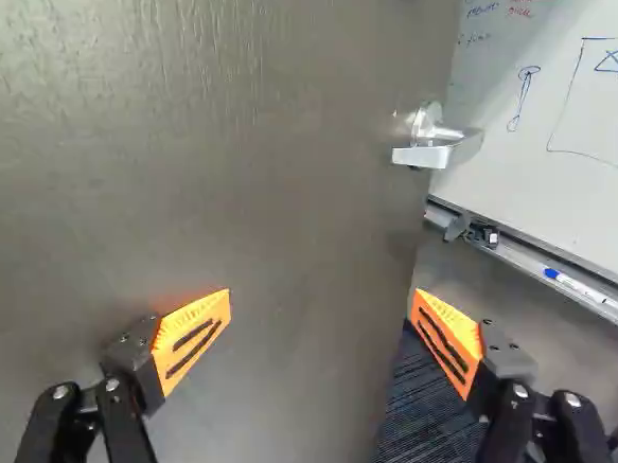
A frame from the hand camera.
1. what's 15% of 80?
12
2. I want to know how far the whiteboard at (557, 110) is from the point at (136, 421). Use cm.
It comes to 85.3 cm.
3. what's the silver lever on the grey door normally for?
It's a handle for opening and closing the door.
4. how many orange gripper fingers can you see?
There are two orange gripper fingers.
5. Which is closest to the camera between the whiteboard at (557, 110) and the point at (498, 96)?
The whiteboard at (557, 110) sits closer.
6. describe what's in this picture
A gripper with two orange fingers faces a grey door with a silver handle, with a whiteboard and its marker ledge to the right and dark carpet below.
